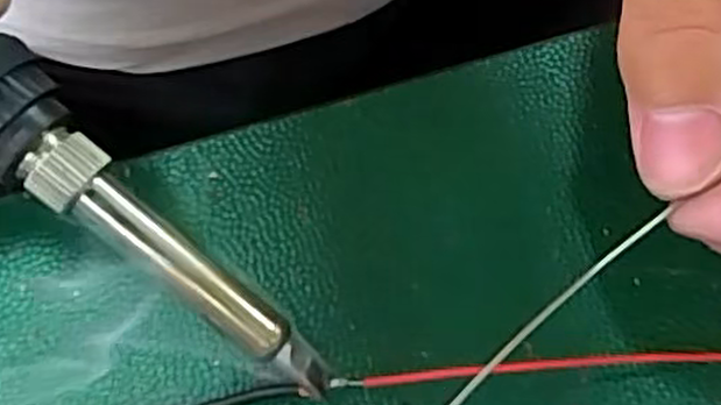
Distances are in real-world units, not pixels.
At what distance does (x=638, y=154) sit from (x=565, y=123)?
0.038m

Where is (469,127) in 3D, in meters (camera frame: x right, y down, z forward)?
(0.023, -0.016, 0.170)

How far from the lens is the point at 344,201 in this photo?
0.555ft

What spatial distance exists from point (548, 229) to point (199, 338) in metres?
0.068

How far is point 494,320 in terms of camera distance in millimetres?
155

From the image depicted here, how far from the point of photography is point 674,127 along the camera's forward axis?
124 millimetres

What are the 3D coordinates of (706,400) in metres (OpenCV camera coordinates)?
(0.061, 0.035, 0.147)

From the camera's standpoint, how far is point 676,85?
0.122m

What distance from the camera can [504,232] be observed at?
161 millimetres

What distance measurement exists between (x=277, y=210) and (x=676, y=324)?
0.260ft

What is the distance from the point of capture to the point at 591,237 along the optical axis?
0.520 feet

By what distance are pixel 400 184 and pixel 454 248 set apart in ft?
0.056

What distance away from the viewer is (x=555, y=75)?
17.2cm

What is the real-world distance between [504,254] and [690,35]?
58 millimetres

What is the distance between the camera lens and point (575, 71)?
0.563 feet

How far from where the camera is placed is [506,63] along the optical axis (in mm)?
174

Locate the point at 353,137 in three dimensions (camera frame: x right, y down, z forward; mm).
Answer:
(-1, -13, 172)
